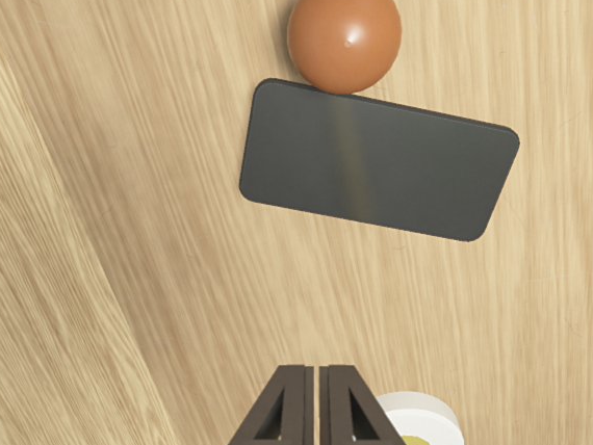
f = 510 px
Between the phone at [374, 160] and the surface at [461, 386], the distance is 198 millimetres.
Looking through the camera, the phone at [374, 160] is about 295 millimetres away.
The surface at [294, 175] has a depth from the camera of 300 millimetres.
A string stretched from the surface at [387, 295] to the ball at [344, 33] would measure 188 millimetres.
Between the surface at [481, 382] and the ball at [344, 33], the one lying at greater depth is the surface at [481, 382].
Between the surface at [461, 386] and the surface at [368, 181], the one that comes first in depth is the surface at [368, 181].
